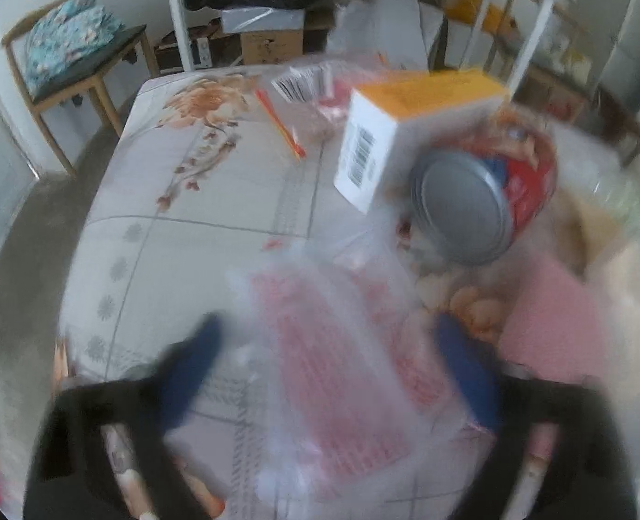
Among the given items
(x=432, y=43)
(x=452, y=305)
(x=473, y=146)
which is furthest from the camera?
(x=432, y=43)

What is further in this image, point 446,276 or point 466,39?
point 466,39

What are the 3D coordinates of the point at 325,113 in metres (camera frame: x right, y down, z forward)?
(0.003, -0.106, 0.188)

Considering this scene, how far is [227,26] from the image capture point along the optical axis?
0.704 metres

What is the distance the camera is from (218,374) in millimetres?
119

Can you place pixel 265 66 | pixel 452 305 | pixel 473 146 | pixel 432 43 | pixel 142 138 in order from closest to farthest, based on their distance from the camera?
pixel 473 146
pixel 452 305
pixel 142 138
pixel 265 66
pixel 432 43

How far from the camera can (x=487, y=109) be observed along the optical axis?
13.0 centimetres

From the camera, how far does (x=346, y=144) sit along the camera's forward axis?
139 mm

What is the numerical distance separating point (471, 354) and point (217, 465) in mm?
116

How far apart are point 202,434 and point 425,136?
177mm

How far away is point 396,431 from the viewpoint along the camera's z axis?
0.109 metres

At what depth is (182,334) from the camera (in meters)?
0.126

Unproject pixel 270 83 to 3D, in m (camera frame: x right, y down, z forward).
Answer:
(-0.038, -0.128, 0.178)

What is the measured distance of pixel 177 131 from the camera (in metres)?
0.195

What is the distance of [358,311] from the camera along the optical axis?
0.442 feet

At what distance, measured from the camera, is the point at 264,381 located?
0.119m

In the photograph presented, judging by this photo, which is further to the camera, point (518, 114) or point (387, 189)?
point (518, 114)

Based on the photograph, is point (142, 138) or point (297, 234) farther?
point (142, 138)

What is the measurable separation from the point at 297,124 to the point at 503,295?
174 mm

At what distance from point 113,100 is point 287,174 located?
147.4 cm

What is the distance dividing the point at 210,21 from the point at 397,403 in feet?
6.488

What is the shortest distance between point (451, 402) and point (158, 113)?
324mm

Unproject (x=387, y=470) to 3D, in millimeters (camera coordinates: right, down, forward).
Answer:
(29, 96, 100)
